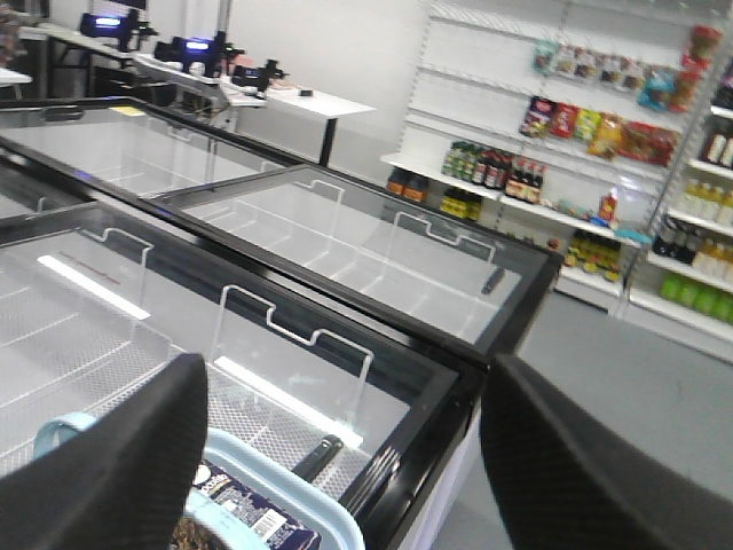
### Horizontal alignment with the light blue basket at pixel (x=322, y=515) requires moving which way, left or right?
(A) right (B) left
B

### If I'm looking through this camera, how far away is the light blue basket at pixel (x=322, y=515)?
(A) 0.964 meters (B) 0.437 meters (C) 0.649 meters (D) 0.294 meters
B

